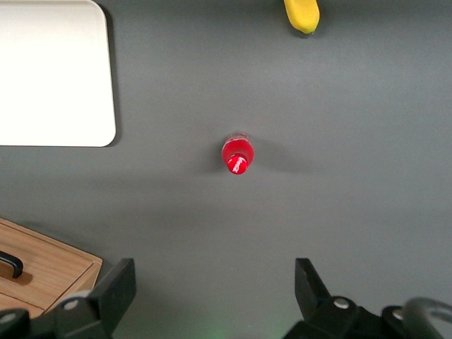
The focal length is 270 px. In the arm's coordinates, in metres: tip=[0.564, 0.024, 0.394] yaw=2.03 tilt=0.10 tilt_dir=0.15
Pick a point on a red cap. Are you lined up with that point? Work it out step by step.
Red cap: pixel (238, 161)
Going straight down, the gripper lands at: (231, 152)
Gap right in the image ≈ 0.016 m
Gap up in the image ≈ 0.013 m (as if seen from straight overhead; perspective puts the point's pixel below the landing spot)
Image right, in the arm's axes = (cos(yaw), sin(yaw)) = (cos(2.03), sin(2.03)) = (-0.443, 0.896)
Image up, in the arm's axes = (-sin(yaw), cos(yaw)) = (-0.896, -0.443)
Move = gap right · image right + gap up · image up = 0.016 · (-0.443, 0.896) + 0.013 · (-0.896, -0.443) = (-0.019, 0.009) m
Target = tip + move = (0.564, 0.024) + (-0.019, 0.009) = (0.545, 0.033) m
Length of the move = √((-0.019)² + 0.009²) = 0.021 m
Lined up (within 0.02 m)? 0.021 ≥ 0.02, so no
